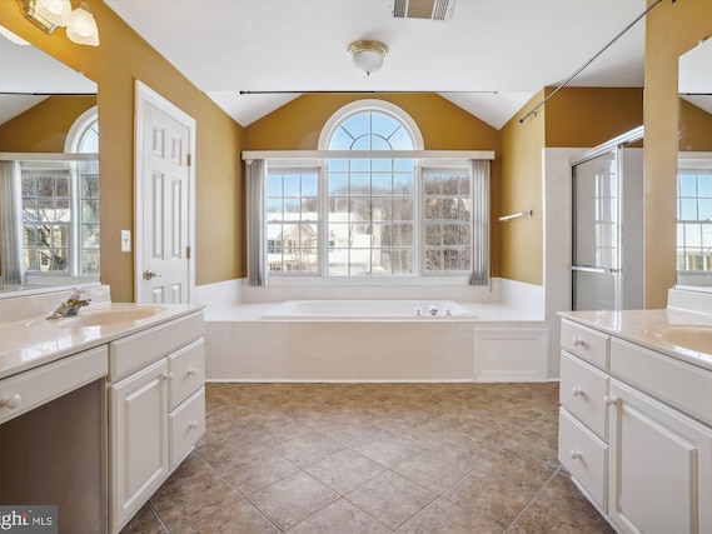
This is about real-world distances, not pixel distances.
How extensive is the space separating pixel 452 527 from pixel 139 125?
8.70ft

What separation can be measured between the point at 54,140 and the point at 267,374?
2.01 m

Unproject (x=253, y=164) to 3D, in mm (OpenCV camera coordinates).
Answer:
(-1122, -1134, 3938)

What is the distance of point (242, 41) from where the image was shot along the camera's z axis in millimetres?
2300

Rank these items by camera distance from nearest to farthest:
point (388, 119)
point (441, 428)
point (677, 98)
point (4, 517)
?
1. point (4, 517)
2. point (677, 98)
3. point (441, 428)
4. point (388, 119)

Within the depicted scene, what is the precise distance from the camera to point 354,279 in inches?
158

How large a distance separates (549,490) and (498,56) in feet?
8.53

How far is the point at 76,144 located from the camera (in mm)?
1778

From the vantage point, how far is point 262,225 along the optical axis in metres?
3.93

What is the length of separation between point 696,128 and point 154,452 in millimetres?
2679

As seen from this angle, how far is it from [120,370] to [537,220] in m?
3.08

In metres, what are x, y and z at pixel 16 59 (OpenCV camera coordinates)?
(-1.38, -0.85, 1.50)

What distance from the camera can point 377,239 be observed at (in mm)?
4071

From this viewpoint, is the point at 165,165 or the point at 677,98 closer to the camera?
the point at 677,98

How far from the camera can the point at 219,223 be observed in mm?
3462

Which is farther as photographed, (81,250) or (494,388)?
(494,388)

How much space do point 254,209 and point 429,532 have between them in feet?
11.1

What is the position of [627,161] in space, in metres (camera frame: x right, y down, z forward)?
(1.85, -0.72, 2.31)

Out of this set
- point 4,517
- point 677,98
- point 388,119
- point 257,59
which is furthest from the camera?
point 388,119

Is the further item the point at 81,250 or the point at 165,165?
the point at 165,165

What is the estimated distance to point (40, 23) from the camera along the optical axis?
1577 mm

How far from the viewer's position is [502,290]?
3809 mm

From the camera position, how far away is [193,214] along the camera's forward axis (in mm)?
2890
